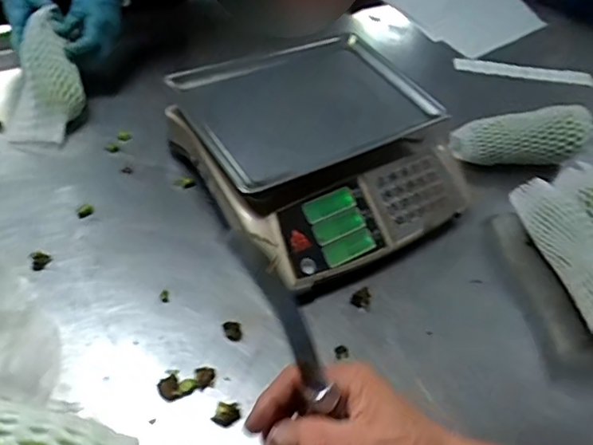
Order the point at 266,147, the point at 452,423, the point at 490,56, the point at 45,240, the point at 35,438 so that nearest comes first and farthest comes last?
the point at 35,438 < the point at 452,423 < the point at 45,240 < the point at 266,147 < the point at 490,56

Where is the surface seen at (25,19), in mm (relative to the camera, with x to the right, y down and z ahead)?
(-399, -298, 781)

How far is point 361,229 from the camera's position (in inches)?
27.16

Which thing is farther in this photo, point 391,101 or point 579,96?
point 579,96

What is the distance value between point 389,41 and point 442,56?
0.352ft

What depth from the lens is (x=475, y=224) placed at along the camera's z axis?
0.77 m

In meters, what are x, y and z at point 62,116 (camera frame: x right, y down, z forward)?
(-0.334, -0.151, 0.759)

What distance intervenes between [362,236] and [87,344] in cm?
35.3

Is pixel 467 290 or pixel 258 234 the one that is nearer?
pixel 258 234

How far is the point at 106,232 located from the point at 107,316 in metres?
0.12

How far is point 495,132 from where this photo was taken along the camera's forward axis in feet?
2.75

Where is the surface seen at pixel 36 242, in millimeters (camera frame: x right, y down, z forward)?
(-324, 25, 661)

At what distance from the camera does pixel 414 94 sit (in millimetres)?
751

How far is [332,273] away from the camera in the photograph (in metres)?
0.66

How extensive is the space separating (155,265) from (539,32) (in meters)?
0.98

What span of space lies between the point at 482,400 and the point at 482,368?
4.2cm

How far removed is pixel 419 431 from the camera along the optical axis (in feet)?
1.03

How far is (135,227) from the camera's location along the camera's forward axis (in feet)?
2.29

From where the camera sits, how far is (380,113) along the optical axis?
2.591 feet

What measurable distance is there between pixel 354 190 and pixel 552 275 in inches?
11.68

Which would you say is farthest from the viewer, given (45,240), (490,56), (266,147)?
(490,56)

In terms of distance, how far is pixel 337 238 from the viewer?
0.68 meters

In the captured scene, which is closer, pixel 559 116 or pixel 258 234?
pixel 258 234
